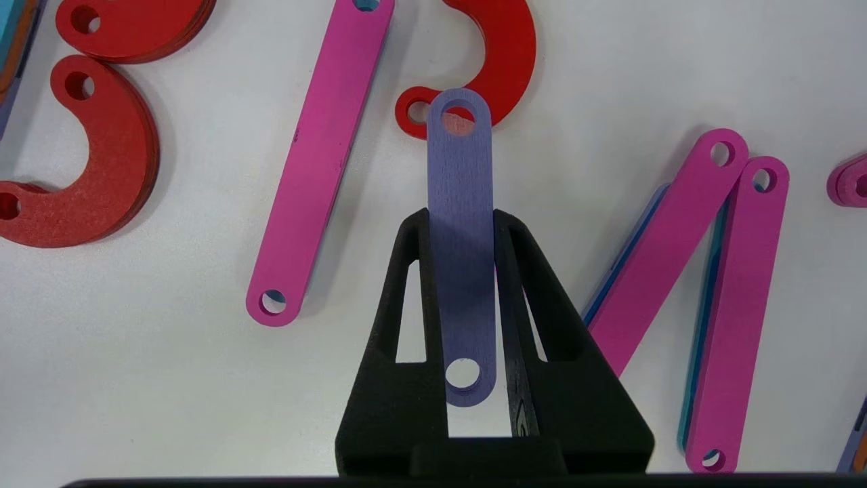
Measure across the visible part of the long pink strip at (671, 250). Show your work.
Physical size ≈ 2.0 cm
Opposite edges: (643, 234), (688, 260)
Size in pixels = √((688 − 643)² + (260 − 234)²) = 52 px
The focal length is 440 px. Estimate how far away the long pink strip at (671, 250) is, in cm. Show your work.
Depth = focal length × physical size ÷ size in pixels = 440 × 2.0 ÷ 52 = 16.9 cm
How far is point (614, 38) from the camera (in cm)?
16.9
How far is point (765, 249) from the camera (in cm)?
16.8
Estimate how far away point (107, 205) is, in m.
0.155
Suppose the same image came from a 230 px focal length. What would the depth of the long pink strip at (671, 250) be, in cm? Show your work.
Depth = focal length × physical size ÷ size in pixels = 230 × 2.0 ÷ 52 = 8.8 cm
